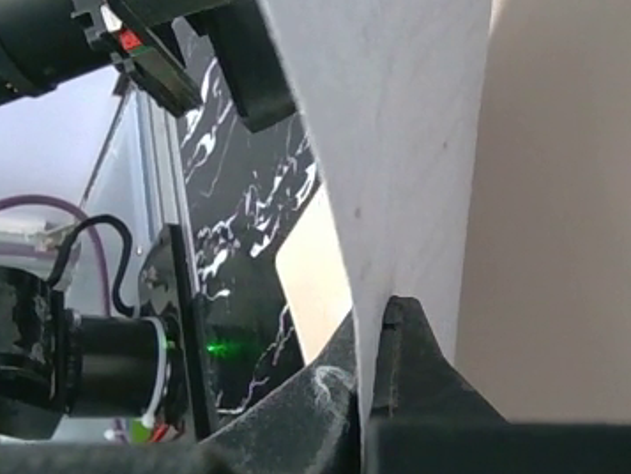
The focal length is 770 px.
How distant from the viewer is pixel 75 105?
0.737 metres

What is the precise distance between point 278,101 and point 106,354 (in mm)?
219

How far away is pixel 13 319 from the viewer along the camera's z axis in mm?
434

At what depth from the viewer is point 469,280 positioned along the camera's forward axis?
259 mm

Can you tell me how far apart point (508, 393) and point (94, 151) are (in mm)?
628

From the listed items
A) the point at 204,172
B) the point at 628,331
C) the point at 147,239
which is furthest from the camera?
the point at 147,239

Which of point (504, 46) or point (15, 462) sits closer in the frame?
point (15, 462)

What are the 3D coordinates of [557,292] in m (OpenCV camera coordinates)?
(0.072, 0.017, 0.221)

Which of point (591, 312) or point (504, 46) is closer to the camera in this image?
point (591, 312)

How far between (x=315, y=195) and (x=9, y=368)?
18.8cm

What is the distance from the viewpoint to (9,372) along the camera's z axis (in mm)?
425

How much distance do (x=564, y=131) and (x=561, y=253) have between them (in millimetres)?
38

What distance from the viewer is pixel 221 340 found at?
447 mm

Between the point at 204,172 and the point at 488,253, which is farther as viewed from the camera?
the point at 204,172

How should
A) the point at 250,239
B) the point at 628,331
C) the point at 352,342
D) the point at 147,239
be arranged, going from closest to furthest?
the point at 352,342, the point at 628,331, the point at 250,239, the point at 147,239

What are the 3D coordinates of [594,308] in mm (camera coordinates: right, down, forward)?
(79, 20, 207)

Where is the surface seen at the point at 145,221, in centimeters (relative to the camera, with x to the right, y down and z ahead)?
(-12.7, -1.2, 61.2)

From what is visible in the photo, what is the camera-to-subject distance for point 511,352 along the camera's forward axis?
0.235 m

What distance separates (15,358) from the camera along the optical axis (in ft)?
1.389

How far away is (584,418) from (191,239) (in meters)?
0.351

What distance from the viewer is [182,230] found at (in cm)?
53.6

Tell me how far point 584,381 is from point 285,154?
0.768 ft

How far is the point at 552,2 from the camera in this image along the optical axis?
24.1cm
